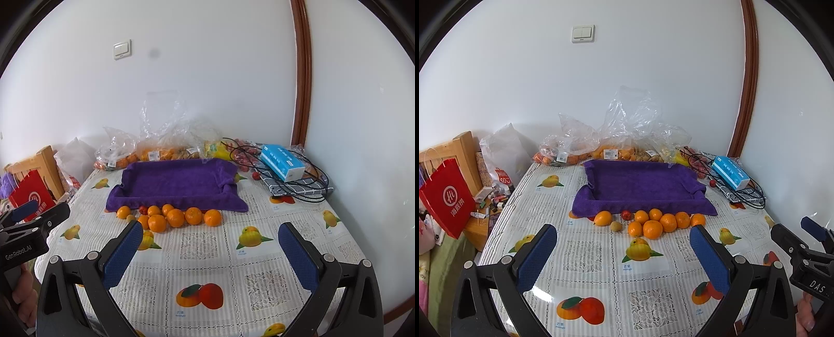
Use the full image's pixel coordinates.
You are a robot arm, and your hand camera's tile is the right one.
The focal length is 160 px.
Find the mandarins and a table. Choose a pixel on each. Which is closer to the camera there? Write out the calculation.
Mandarins: at (652, 228), depth ≈ 32.2 cm
Table: at (585, 259), depth ≈ 28.0 cm
Compare the depths: 28.0 < 32.2
Answer: table
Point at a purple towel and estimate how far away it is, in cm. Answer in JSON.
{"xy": [642, 187], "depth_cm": 49.0}
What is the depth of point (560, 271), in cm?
24.9
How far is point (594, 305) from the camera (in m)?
0.204
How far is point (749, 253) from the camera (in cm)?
28.4
